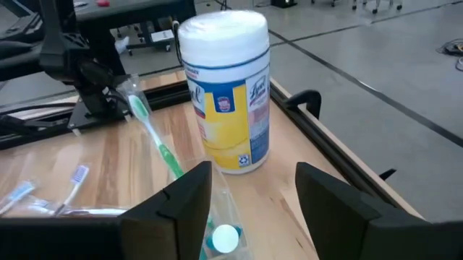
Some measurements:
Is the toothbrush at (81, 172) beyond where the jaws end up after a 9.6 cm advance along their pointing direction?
yes

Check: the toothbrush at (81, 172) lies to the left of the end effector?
yes

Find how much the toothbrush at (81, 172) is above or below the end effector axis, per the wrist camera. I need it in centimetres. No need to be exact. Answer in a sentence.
Moving 14 cm down aligns it.

